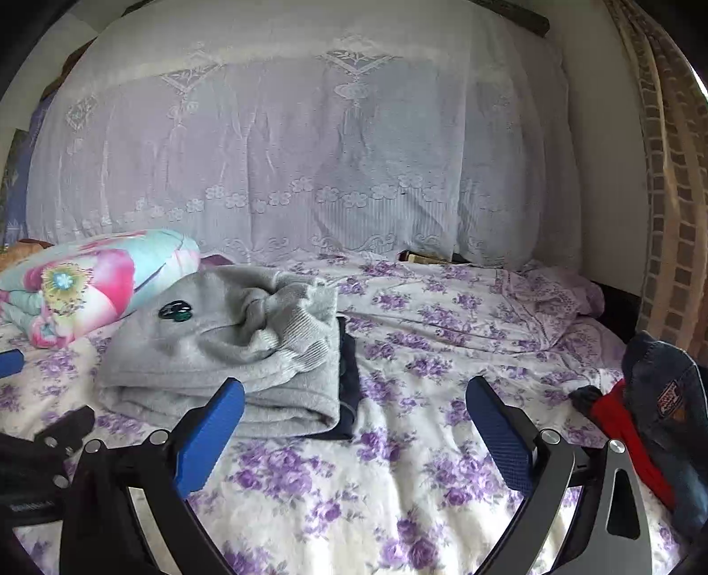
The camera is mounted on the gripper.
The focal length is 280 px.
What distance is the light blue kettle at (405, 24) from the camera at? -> not visible
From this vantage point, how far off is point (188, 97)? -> 19.3 inches
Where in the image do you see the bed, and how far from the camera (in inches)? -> (444, 319), 17.9 inches
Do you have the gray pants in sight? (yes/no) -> yes
